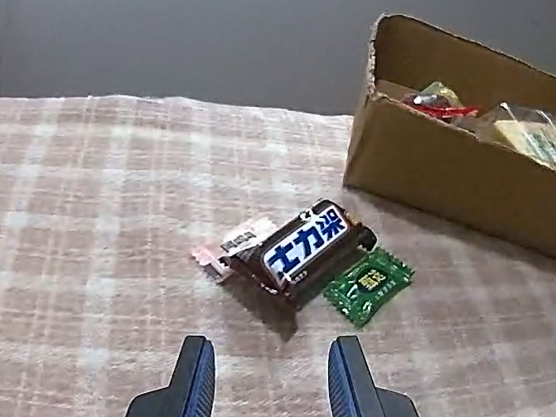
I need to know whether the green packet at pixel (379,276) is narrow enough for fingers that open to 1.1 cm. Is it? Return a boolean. false
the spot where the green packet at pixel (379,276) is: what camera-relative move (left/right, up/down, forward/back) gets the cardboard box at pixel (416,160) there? 3 cm left, 6 cm down, 3 cm back
